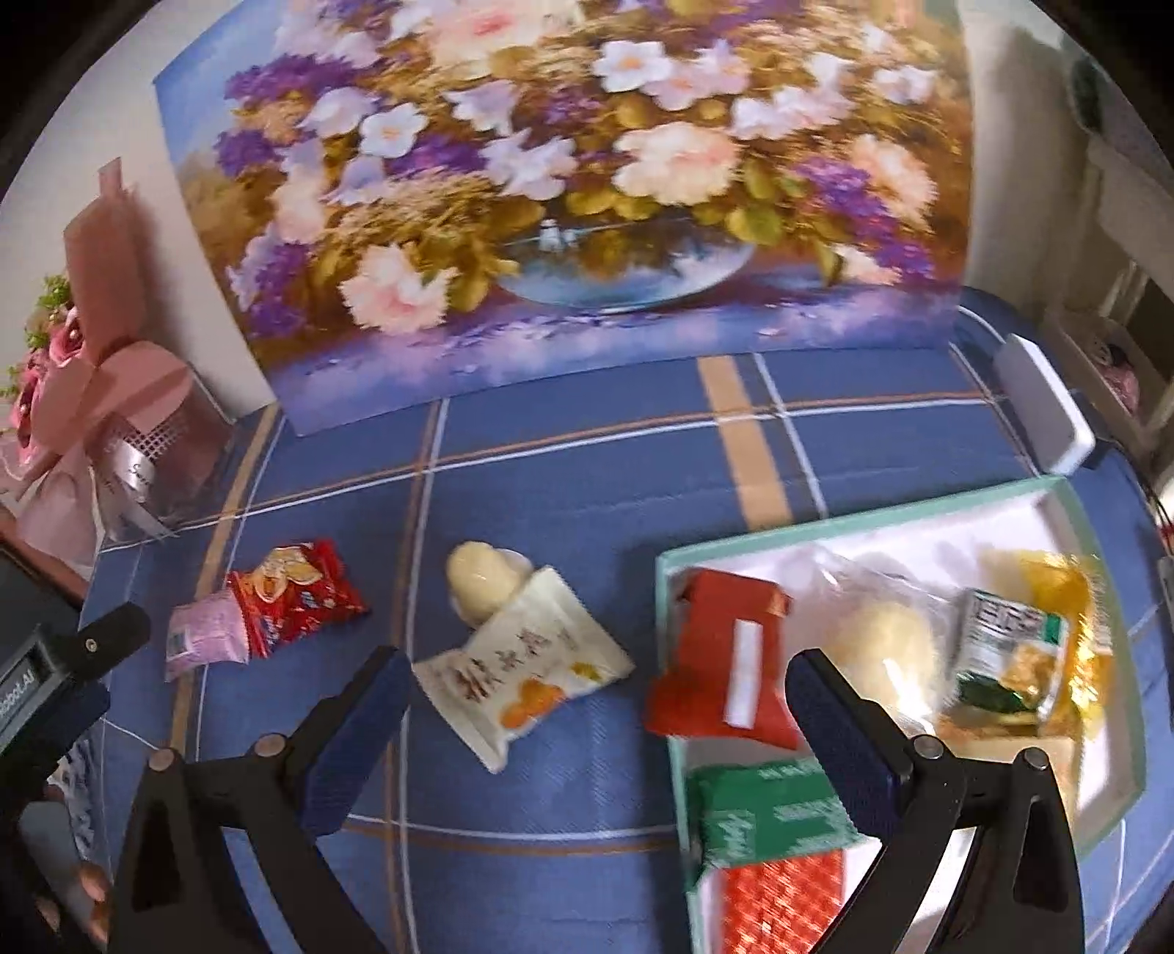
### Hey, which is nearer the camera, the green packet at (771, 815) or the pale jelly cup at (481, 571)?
the green packet

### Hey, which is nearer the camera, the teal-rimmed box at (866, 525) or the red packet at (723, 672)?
the red packet

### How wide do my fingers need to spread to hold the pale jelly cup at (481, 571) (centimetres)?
3.7 cm

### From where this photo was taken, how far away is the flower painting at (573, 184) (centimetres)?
21.5 cm

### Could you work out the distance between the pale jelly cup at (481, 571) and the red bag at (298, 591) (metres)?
0.115 m

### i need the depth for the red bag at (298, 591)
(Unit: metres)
0.212 m

